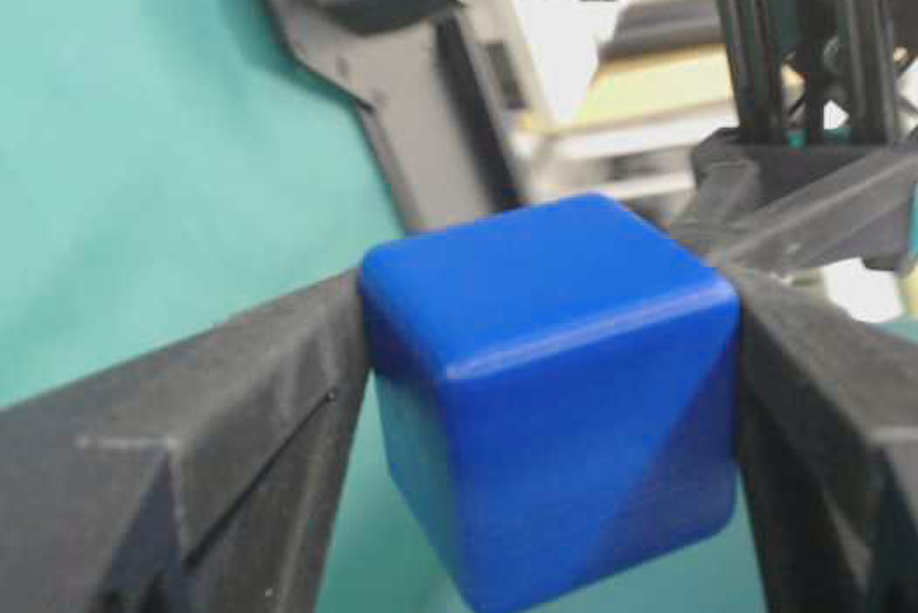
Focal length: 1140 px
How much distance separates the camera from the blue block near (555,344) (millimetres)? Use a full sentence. From where the picture was taken, the blue block near (555,344) is about 129 millimetres away.
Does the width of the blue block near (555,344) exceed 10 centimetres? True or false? false
